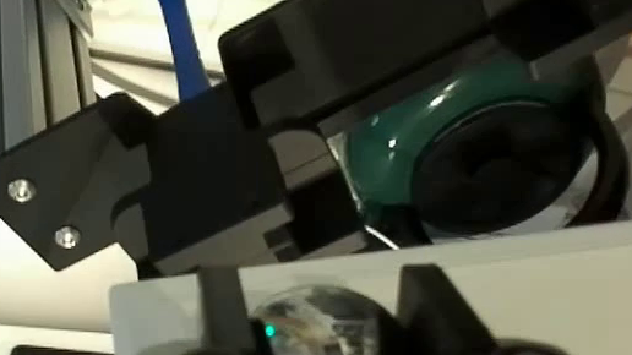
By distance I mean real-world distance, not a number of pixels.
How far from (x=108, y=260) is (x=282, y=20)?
1.309 feet

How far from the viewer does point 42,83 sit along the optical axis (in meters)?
0.449

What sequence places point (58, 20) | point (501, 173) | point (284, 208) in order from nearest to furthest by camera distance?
point (284, 208) < point (58, 20) < point (501, 173)

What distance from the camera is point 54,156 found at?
1.308 ft

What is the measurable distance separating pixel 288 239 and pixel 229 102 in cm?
7.2

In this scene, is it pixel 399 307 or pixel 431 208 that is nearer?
pixel 399 307

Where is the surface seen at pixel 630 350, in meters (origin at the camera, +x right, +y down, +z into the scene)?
(0.059, 0.033, 0.182)

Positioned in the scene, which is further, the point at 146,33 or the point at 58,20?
the point at 146,33

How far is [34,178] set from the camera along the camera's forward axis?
0.404m

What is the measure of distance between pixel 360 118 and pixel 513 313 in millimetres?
252

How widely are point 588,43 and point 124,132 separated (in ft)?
0.641

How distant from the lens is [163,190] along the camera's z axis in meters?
0.366

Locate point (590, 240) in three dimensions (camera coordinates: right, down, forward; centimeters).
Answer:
(5.8, 1.4, 20.5)

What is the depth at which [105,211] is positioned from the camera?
430mm

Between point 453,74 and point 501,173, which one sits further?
point 501,173

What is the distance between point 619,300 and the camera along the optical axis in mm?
192

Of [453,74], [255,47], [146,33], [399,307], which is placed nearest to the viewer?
[399,307]

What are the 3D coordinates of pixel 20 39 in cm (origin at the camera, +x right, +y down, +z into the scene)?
(-15.6, -7.3, 46.0)

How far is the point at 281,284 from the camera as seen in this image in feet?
0.586

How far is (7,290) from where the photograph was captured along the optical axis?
707 millimetres

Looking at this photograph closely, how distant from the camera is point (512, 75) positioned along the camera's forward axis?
684 mm

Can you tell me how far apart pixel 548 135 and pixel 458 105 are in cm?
7.4
